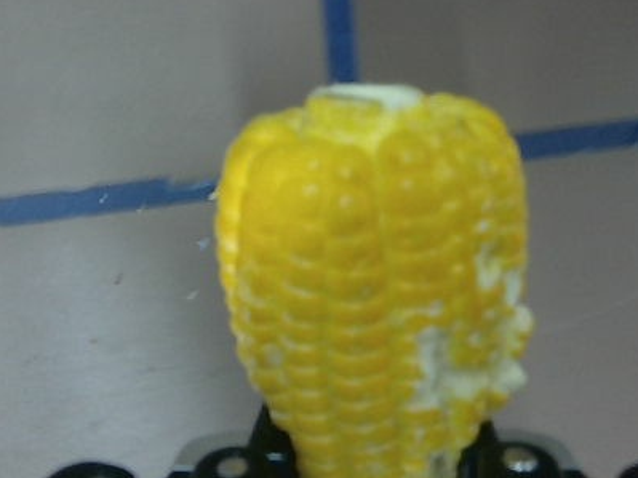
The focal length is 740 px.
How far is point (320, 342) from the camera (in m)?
0.114
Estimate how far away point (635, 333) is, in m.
0.269
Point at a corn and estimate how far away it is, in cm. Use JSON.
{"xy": [371, 203], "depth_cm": 11.0}
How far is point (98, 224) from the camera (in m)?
0.248
